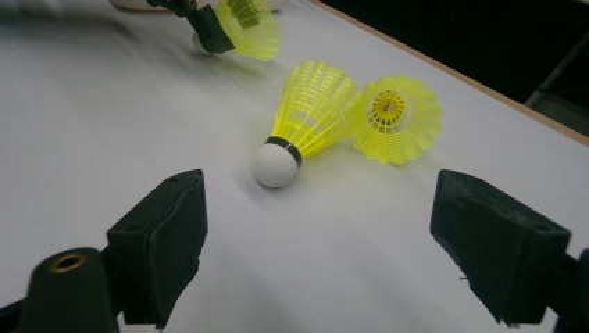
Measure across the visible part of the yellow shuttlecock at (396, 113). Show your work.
True size: about 6.2 cm
Endpoints: (392, 161), (400, 75)
Size in pixels = sqrt((400 - 392)^2 + (161 - 75)^2) = 86 px
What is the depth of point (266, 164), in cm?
17.0
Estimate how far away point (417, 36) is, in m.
1.408
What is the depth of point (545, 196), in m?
0.241
